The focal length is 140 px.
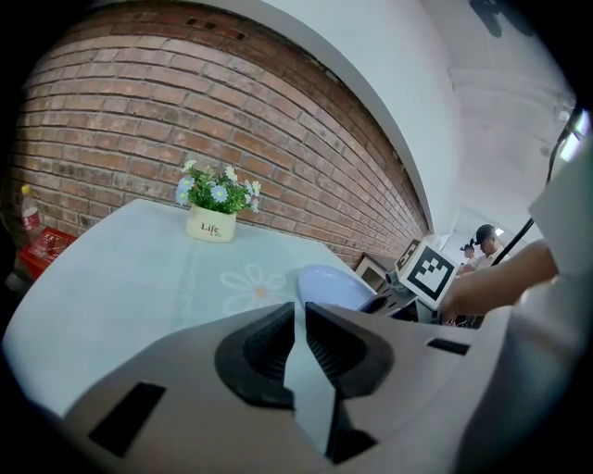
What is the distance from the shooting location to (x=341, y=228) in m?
0.777

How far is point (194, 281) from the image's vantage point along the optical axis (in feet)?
0.622

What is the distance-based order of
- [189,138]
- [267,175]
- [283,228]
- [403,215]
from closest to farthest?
1. [189,138]
2. [267,175]
3. [283,228]
4. [403,215]

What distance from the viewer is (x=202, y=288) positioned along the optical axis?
0.189 meters

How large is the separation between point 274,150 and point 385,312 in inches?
20.73

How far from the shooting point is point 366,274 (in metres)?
1.023

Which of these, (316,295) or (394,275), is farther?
(316,295)

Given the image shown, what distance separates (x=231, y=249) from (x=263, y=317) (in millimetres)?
279

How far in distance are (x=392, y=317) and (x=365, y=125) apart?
773mm

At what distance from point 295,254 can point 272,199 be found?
8.89 inches

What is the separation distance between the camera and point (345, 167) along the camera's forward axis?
59.5 cm

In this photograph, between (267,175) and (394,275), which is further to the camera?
(267,175)

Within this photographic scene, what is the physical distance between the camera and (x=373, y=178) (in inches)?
28.11

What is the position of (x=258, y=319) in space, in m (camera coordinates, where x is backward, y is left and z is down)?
(-0.076, 0.023, 0.051)

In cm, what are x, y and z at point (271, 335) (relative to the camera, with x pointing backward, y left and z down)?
(-7.5, 1.6, 6.2)

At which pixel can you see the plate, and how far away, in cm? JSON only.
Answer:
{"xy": [329, 285], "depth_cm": 35.2}

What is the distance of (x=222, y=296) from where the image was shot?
196mm

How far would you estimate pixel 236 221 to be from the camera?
495 millimetres
